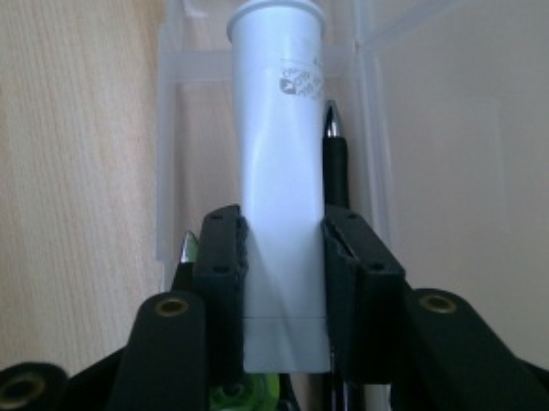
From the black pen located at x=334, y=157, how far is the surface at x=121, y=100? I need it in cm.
About 8.7 cm.
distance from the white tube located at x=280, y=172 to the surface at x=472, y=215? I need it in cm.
About 10.4 cm.
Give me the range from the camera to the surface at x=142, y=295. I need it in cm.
About 14.6 cm.
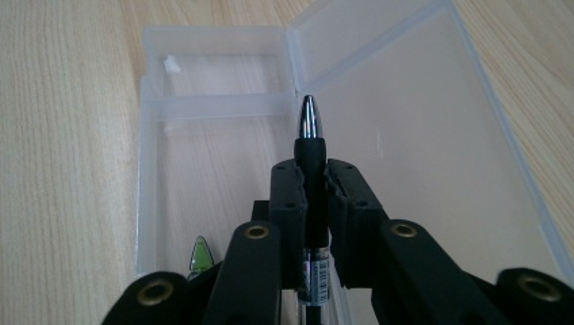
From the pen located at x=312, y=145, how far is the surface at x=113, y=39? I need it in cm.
About 13.8 cm.
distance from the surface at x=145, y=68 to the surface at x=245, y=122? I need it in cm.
About 6.2 cm.
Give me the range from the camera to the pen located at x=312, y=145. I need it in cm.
About 9.3 cm.
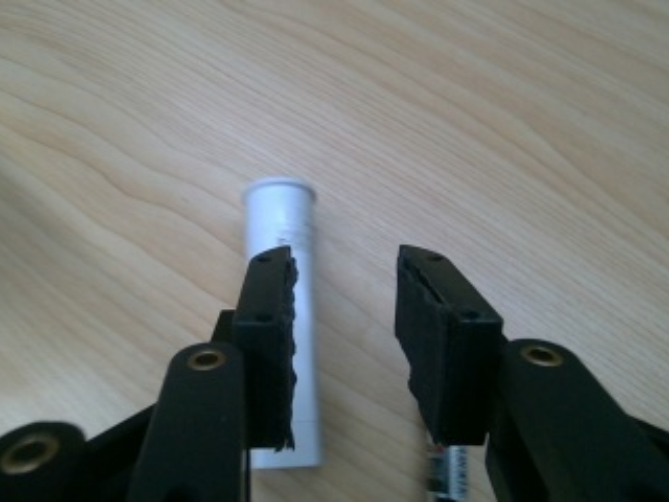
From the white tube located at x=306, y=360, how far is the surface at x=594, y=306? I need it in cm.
About 10.8 cm.
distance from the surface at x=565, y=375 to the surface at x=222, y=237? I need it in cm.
About 12.8 cm.
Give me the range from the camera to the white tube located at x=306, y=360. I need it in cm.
About 13.3 cm.
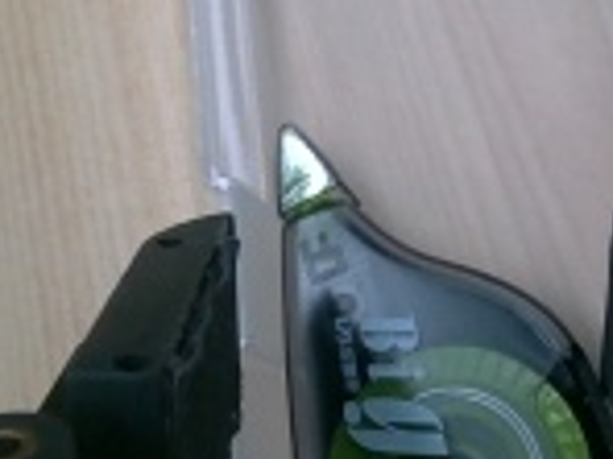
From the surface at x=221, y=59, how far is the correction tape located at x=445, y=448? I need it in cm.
About 8.1 cm.
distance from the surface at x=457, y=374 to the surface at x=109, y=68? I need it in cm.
About 9.0 cm.
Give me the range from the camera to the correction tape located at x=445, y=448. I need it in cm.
About 9.0 cm.
